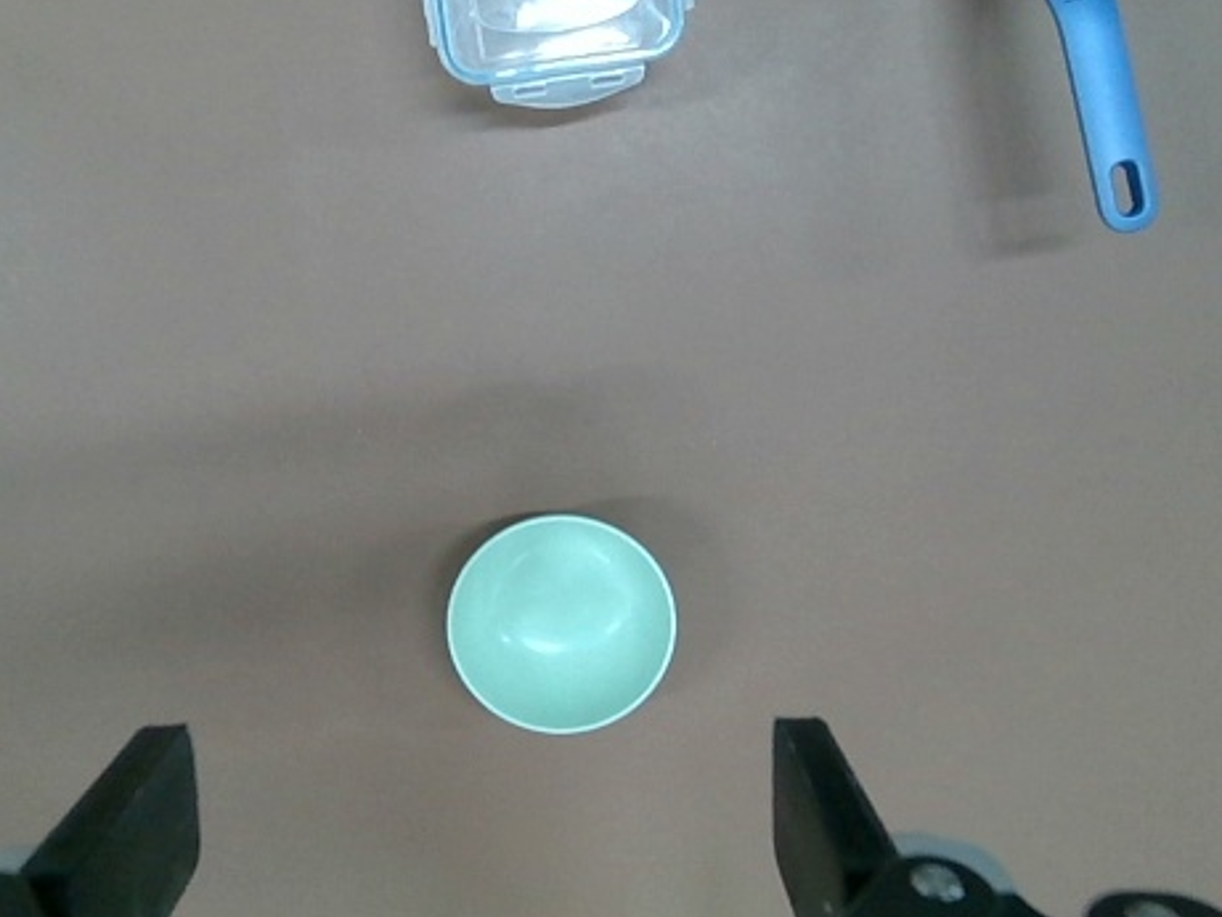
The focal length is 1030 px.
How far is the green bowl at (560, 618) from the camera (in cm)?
62.7
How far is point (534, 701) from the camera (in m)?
0.627
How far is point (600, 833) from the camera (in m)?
0.674
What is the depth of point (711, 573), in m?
0.647
